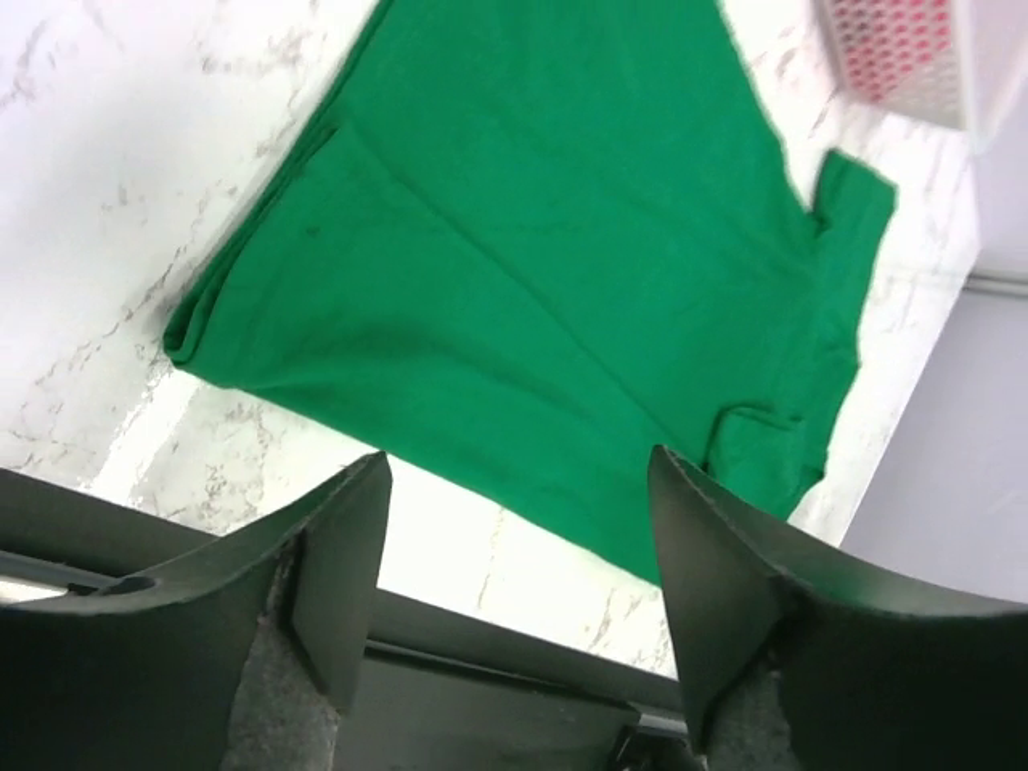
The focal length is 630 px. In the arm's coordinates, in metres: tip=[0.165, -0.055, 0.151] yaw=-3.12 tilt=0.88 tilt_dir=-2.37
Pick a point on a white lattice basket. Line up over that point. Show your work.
White lattice basket: at (943, 63)
Going straight down, the gripper lands at: (284, 349)
Offset right in the image ≈ 0.415 m
Offset up in the image ≈ 0.132 m
Image right, in the arm's axes = (cos(yaw), sin(yaw)) = (cos(-3.12), sin(-3.12)) = (-1.000, -0.022)
Image up, in the arm's axes = (-sin(yaw), cos(yaw)) = (0.022, -1.000)
Move = offset right × image right + offset up × image up = 0.415 × (-1.000, -0.022) + 0.132 × (0.022, -1.000) = (-0.412, -0.141) m
Goal = tip + move = (0.165, -0.055) + (-0.412, -0.141) = (-0.247, -0.196) m
Length of the move = √((-0.412)² + (-0.141)²) = 0.435 m
Lined up before moving (within 0.02 m)? 0.435 ≥ 0.02, so no
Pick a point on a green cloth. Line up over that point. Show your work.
Green cloth: at (530, 261)
Going straight down, the gripper lands at: (284, 349)
Offset right in the image ≈ 0.136 m
Offset up in the image ≈ 0.022 m
Image right, in the arm's axes = (cos(yaw), sin(yaw)) = (cos(-3.12), sin(-3.12)) = (-1.000, -0.022)
Image up, in the arm's axes = (-sin(yaw), cos(yaw)) = (0.022, -1.000)
Move = offset right × image right + offset up × image up = 0.136 × (-1.000, -0.022) + 0.022 × (0.022, -1.000) = (-0.136, -0.025) m
Goal = tip + move = (0.165, -0.055) + (-0.136, -0.025) = (0.029, -0.080) m
Length of the move = √((-0.136)² + (-0.025)²) = 0.138 m
Lined up before moving (within 0.02 m)? 0.138 ≥ 0.02, so no
